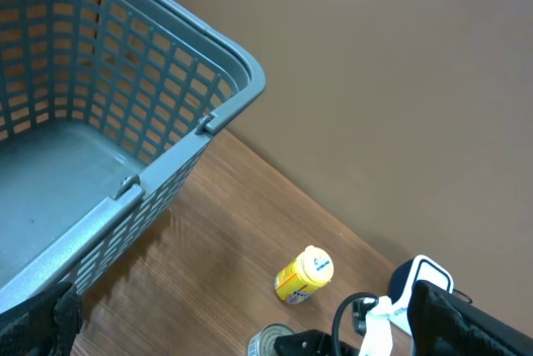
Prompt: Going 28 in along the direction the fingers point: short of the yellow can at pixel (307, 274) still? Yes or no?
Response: No

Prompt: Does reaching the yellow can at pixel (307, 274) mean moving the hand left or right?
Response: right

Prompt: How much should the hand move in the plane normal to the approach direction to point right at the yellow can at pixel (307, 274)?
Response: 3.5 in right and 10.0 in down

